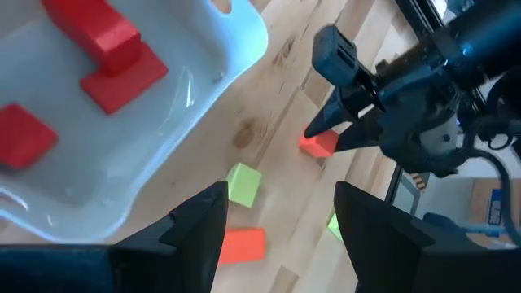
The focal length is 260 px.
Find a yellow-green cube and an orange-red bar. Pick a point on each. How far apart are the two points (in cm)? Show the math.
Yellow-green cube: at (242, 185), depth ≈ 25.5 cm
Orange-red bar: at (242, 245), depth ≈ 25.1 cm
Difference across the image ≈ 5.7 cm
Depth difference = 25.5 - 25.1 = 0.4 cm
Total distance = sqrt(difference across the image^2 + depth difference^2) = sqrt(5.7^2 + 0.4^2) = 5.7 cm
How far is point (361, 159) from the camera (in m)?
0.384
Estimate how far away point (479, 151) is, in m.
0.216
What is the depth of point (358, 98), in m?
0.229
